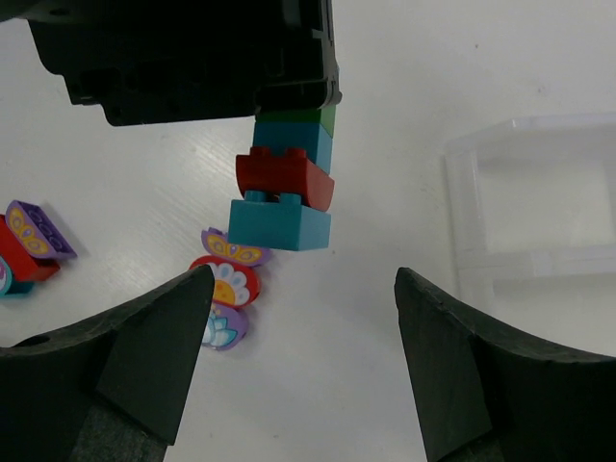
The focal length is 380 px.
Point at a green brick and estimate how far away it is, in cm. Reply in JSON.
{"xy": [323, 115], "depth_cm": 17.1}
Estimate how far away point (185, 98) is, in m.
0.10
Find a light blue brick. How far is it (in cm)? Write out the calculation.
Location: (272, 225)
Edges: (277, 247), (282, 202)
Size in pixels = sqrt((282 - 277)^2 + (247 - 202)^2) = 45 px
Physical size: about 1.8 cm
Distance from the camera = focal length * physical size / size in pixels = 380 * 1.8 / 45 = 15.2 cm
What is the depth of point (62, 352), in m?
0.07
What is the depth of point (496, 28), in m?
0.41
